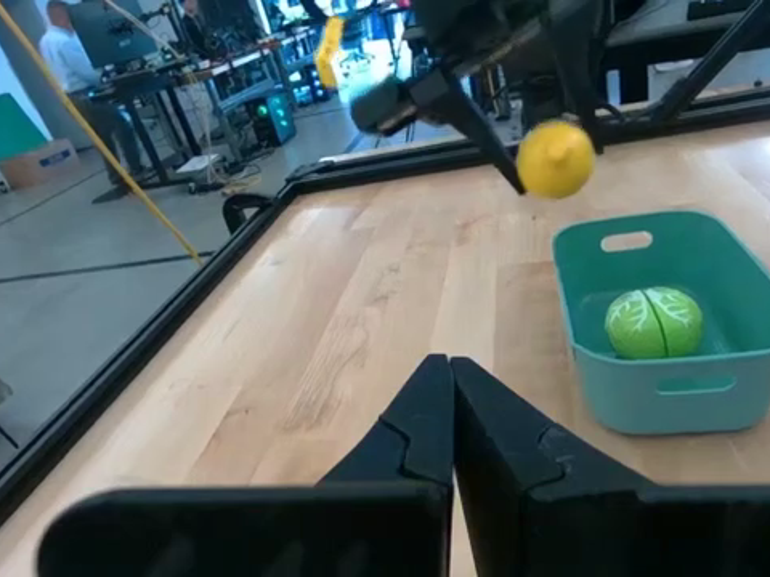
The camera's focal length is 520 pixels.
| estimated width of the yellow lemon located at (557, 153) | 41 mm. |
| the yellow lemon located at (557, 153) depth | 276 mm. |
